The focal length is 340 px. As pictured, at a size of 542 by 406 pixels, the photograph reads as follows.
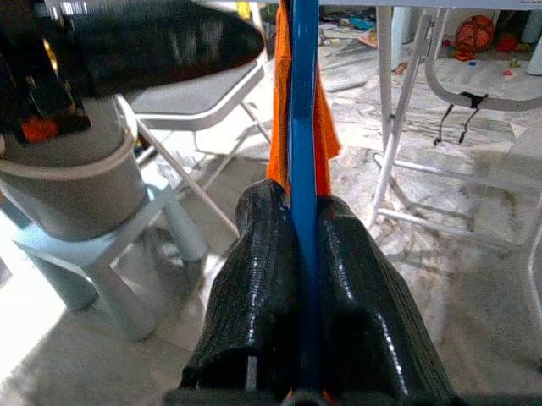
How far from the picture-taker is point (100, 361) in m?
0.845

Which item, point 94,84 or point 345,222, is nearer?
point 345,222

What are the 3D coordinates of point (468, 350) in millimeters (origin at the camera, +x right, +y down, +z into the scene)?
(437, 337, 753)

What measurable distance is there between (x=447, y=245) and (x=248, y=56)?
3.177 ft

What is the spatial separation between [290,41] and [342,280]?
72mm

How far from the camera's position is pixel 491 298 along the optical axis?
829 millimetres

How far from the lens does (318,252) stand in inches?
2.82

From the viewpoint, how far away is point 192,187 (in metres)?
0.986

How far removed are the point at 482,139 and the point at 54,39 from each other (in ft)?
4.755

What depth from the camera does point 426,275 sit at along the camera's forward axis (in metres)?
0.891

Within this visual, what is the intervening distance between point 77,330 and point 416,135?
131.2 centimetres

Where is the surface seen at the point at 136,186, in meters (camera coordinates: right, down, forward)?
(-0.320, -0.029, 0.814)

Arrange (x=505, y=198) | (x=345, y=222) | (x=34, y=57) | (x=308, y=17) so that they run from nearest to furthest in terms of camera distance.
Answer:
(x=345, y=222) → (x=308, y=17) → (x=34, y=57) → (x=505, y=198)

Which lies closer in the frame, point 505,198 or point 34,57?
point 34,57

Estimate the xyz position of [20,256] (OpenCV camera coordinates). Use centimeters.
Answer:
(-83.4, 19.4, 113.7)

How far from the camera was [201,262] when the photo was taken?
1009 mm

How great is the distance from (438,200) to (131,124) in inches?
35.65

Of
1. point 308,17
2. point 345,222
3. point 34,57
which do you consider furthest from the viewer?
point 34,57

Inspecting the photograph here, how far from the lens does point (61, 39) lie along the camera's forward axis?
0.118 meters

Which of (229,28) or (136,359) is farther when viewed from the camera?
(136,359)

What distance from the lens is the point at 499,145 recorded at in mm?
1235

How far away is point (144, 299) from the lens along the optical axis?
945mm

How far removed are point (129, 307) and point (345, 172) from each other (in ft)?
2.663
